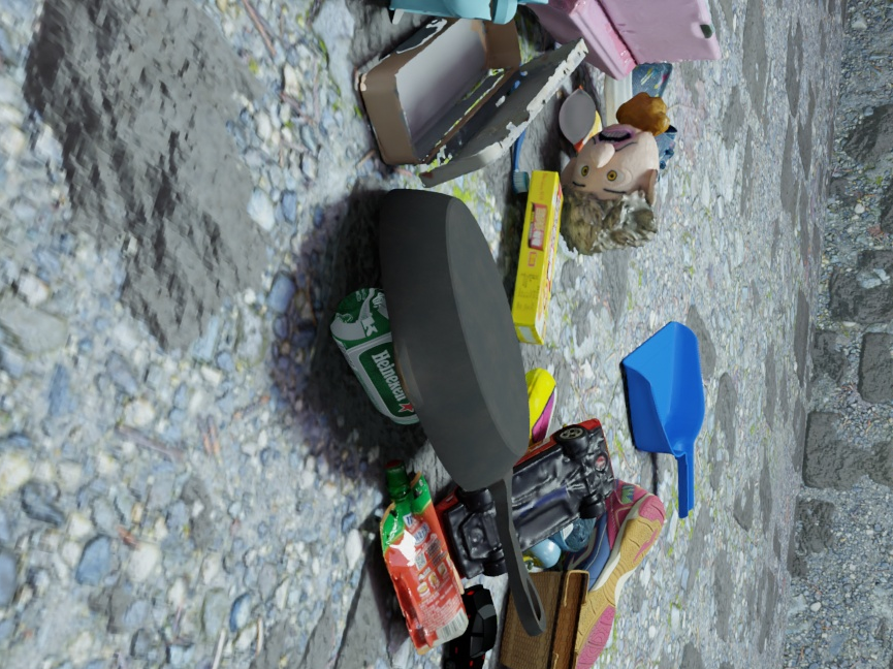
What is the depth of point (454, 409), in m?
0.688
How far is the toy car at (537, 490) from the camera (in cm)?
83.7
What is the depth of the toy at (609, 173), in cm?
95.2
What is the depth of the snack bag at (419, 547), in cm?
74.0
